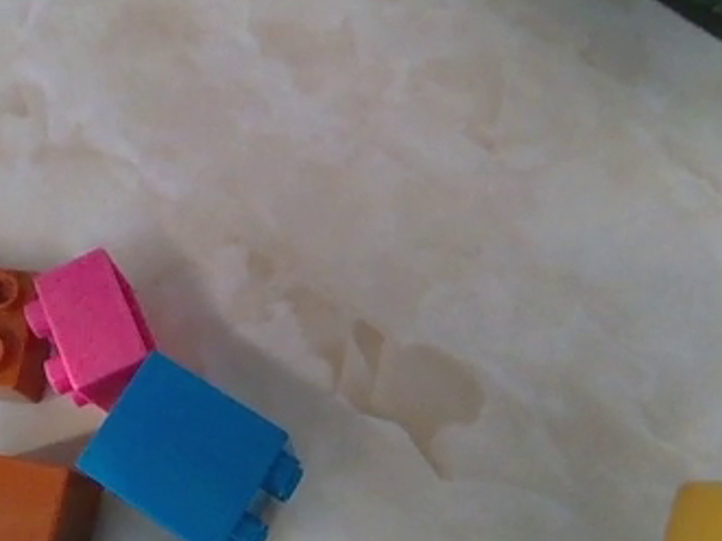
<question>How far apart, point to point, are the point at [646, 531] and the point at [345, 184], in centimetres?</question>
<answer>It comes to 11.9 centimetres.</answer>
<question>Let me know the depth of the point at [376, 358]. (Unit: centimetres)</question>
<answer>23.5 centimetres.</answer>
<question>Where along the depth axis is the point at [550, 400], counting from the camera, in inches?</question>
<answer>Its depth is about 9.2 inches.</answer>
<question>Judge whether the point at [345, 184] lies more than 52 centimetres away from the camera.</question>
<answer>No</answer>
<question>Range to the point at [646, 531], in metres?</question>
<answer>It's about 0.222 metres away.</answer>
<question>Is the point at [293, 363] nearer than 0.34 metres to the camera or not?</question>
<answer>Yes</answer>
